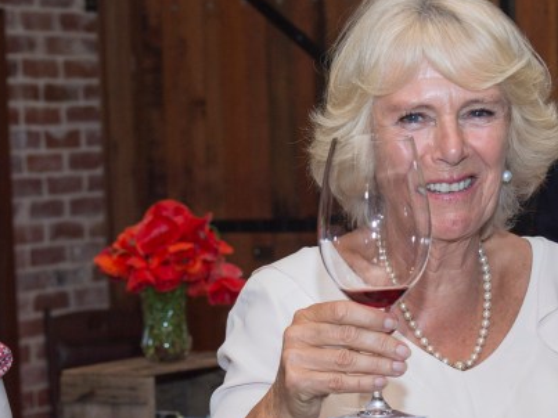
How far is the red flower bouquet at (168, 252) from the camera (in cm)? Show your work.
Edge pixels: (94, 258), (244, 280)
Actual size ≈ 32.2 cm
Size in pixels = sqrt((244 - 94)^2 + (280 - 258)^2) = 152 px
Focal length ≈ 1580 px
Distance from the camera = focal length * actual size / size in pixels = 1580 * 32.2 / 152 = 334.7 cm
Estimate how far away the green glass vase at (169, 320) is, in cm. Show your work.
Edge pixels: (166, 291), (166, 362)
Actual size ≈ 15.4 cm
Size in pixels = 362 - 291 = 71 px
Distance from the camera = focal length * actual size / size in pixels = 1580 * 15.4 / 71 = 342.7 cm
